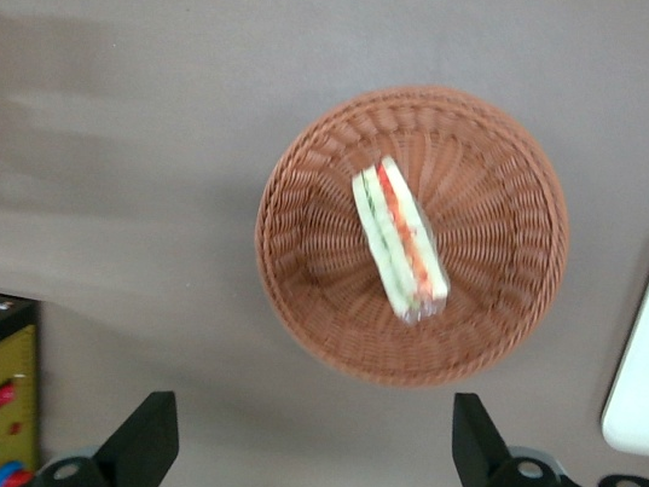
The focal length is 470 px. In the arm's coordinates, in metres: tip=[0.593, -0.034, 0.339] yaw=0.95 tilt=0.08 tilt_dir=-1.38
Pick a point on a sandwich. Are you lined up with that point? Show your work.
Sandwich: pixel (399, 243)
Going straight down, the gripper lands at: (357, 229)
Gap right in the picture ≈ 0.039 m
Gap up in the picture ≈ 0.002 m
Picture right, in the arm's axes = (cos(yaw), sin(yaw)) = (cos(0.95), sin(0.95)) = (0.582, 0.813)
Picture up, in the arm's axes = (-sin(yaw), cos(yaw)) = (-0.813, 0.582)
Move = gap right × picture right + gap up × picture up = 0.039 × (0.582, 0.813) + 0.002 × (-0.813, 0.582) = (0.021, 0.033) m
Goal = tip + move = (0.593, -0.034) + (0.021, 0.033) = (0.614, -0.001) m
Length of the move = √(0.021² + 0.033²) = 0.039 m
Lined up (within 0.02 m)? 0.039 ≥ 0.02, so no
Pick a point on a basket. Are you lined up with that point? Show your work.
Basket: pixel (496, 195)
Going straight down, the gripper lands at: (357, 229)
Gap right in the picture ≈ 0.138 m
Gap up in the picture ≈ 0.034 m
Picture right, in the arm's axes = (cos(yaw), sin(yaw)) = (cos(0.95), sin(0.95)) = (0.582, 0.813)
Picture up, in the arm's axes = (-sin(yaw), cos(yaw)) = (-0.813, 0.582)
Move = gap right × picture right + gap up × picture up = 0.138 × (0.582, 0.813) + 0.034 × (-0.813, 0.582) = (0.053, 0.132) m
Goal = tip + move = (0.593, -0.034) + (0.053, 0.132) = (0.646, 0.098) m
Length of the move = √(0.053² + 0.132²) = 0.142 m
Lined up (within 0.02 m)? 0.142 ≥ 0.02, so no
